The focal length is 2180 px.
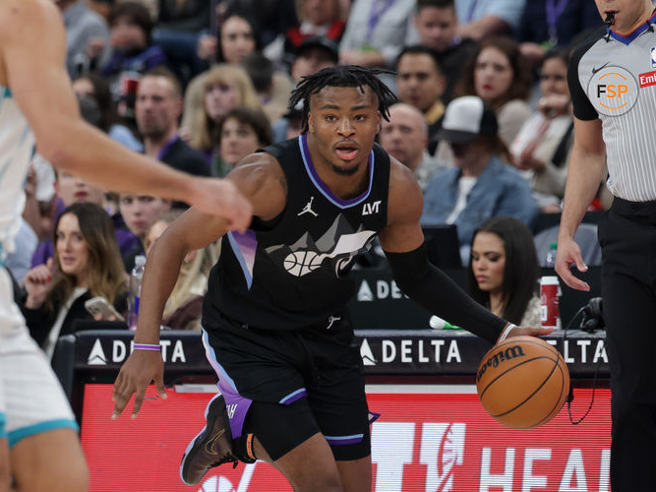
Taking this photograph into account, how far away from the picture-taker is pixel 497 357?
8.88 metres

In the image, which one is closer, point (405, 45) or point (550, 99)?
point (550, 99)

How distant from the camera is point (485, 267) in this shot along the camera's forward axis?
479 inches

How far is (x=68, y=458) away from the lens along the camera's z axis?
5.62 metres

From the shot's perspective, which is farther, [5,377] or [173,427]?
[173,427]

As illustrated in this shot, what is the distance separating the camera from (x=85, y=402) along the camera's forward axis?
35.8 feet

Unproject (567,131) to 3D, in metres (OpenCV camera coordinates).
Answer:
(1.82, -0.87, 16.53)

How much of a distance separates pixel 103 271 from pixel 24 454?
813cm

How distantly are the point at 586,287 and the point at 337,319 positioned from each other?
1045 millimetres

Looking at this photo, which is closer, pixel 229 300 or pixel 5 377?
pixel 5 377

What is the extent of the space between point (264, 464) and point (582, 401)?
1.56 meters

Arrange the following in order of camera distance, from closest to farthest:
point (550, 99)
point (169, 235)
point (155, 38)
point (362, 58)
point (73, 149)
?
1. point (73, 149)
2. point (169, 235)
3. point (550, 99)
4. point (362, 58)
5. point (155, 38)

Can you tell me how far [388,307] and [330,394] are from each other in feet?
12.9

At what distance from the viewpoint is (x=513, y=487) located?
999cm

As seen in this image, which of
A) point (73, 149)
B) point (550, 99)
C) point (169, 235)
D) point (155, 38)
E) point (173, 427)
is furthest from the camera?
point (155, 38)

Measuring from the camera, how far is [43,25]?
520 centimetres

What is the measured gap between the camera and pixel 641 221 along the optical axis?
8.37 meters

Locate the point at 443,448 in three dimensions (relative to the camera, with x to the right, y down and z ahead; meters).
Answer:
(0.54, 0.94, 10.19)

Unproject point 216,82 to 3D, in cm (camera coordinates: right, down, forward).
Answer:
(-98, -145, 1923)

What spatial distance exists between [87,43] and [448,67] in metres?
6.05

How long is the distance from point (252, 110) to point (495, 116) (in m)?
2.17

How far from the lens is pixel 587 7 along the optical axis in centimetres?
1964

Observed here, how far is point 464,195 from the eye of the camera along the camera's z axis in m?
15.3
